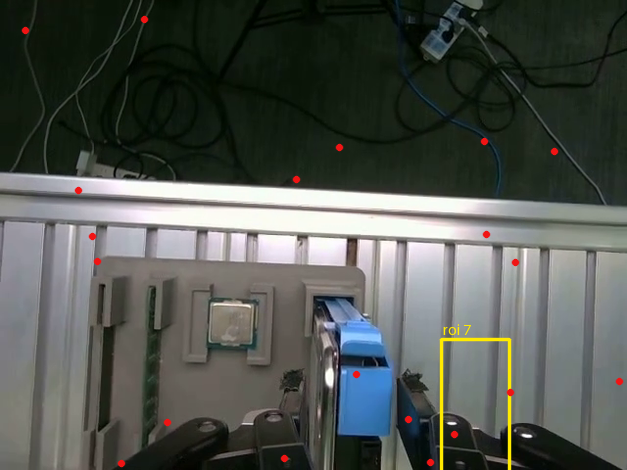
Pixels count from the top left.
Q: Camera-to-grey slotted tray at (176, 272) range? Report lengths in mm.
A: 298mm, roughly.
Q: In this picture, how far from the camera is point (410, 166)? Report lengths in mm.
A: About 1160mm from the camera.
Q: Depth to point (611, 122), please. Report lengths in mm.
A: I'd estimate 1181mm.
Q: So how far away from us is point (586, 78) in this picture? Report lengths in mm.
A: Roughly 1179mm.
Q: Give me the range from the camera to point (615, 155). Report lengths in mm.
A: That's 1181mm.
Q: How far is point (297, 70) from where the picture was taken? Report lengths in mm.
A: It's 1154mm away.
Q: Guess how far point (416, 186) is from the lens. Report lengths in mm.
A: Somewhere near 1159mm.
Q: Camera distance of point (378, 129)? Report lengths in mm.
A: 1158mm from the camera.
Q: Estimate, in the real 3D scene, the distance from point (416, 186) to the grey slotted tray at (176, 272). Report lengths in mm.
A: That's roughly 974mm.
